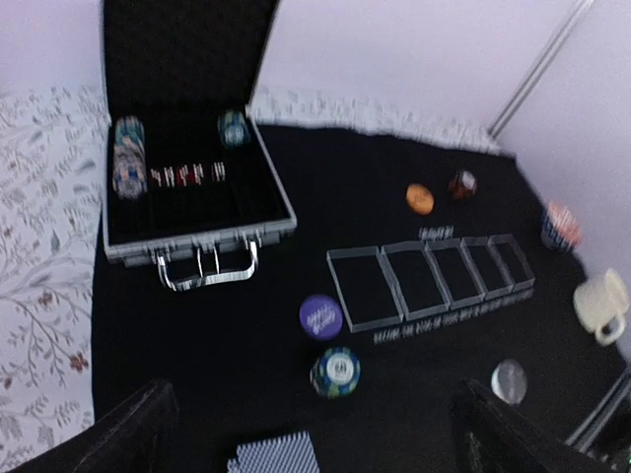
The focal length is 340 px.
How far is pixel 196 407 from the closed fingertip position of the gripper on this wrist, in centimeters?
21.2

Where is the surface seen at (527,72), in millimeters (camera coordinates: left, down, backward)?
(-557, -415, -681)

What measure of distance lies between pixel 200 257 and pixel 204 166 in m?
0.129

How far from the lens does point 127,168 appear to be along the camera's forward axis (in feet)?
1.066

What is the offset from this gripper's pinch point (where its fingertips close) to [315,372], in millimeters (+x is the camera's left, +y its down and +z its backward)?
(-1, 77, -196)

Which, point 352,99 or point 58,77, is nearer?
point 58,77

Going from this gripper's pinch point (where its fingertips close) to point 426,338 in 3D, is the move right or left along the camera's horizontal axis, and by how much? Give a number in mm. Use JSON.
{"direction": "right", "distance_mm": 132}

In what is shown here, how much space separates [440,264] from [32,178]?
0.559 metres

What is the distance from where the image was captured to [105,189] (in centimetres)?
31.0

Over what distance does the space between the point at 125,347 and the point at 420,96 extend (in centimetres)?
72.1

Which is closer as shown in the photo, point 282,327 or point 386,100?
point 282,327

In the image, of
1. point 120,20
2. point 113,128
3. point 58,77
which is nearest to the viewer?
point 120,20

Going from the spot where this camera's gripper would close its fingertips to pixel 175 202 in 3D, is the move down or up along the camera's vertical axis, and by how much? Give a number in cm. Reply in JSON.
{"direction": "up", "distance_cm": 8.6}

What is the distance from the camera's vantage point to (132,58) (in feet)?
1.041

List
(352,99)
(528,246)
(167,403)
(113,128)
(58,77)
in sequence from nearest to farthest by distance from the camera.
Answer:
(167,403) < (113,128) < (58,77) < (528,246) < (352,99)

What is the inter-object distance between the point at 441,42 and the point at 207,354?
26.69 inches

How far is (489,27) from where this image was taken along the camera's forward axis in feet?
1.826

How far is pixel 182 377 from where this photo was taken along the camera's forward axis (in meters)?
0.263

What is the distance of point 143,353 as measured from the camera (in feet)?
0.863

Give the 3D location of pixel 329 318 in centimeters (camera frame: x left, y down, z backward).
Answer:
(-1.7, 9.0, -34.2)

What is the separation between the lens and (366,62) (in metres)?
0.584

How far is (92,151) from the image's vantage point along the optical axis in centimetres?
37.5

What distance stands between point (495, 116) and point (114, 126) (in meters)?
0.892

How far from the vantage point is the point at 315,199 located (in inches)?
17.41

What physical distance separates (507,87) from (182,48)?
0.774 m

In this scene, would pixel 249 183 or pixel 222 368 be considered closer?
pixel 222 368

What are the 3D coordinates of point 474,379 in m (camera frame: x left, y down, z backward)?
(-0.195, 0.178, -0.347)
